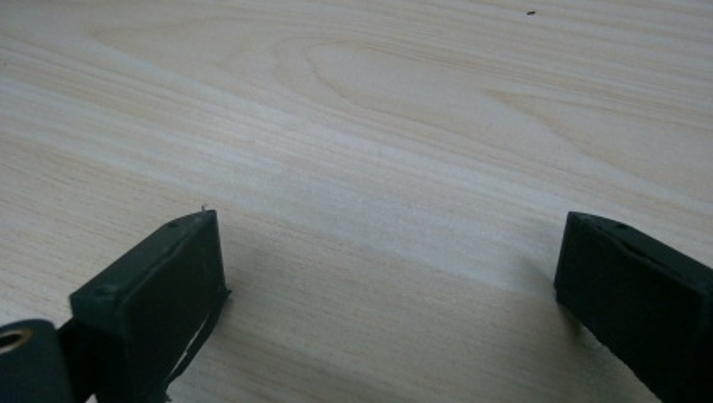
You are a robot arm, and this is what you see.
(1) I want to know how far the surface at <172, 138> is from the camera. Use cm. A rough figure will do. Digits only.
Solution: 12
(2) nearer the camera? the surface at <643, 286> or the surface at <113, 204>
Solution: surface at <643, 286>
(3) how far past the surface at <665, 185> is the surface at <158, 52>, depth-wise
Use cm. A rough figure will do. Digits only.
Solution: 3
(4) what's the real distance the surface at <643, 286> to the surface at <665, 185>
Use cm. A rough figure will do. Digits only.
Solution: 7
(5) Straight-line distance, the surface at <113, 204> to the surface at <158, 52>? Use cm. A rough figure will do. Digits only.
Solution: 7
(6) need distance the surface at <434, 356> to the surface at <172, 138>
Use cm. A rough figure will do. Digits only.
Solution: 11
(7) Say the depth of the surface at <385, 319>. Use cm. A rough figure will do. Digits only.
Solution: 10
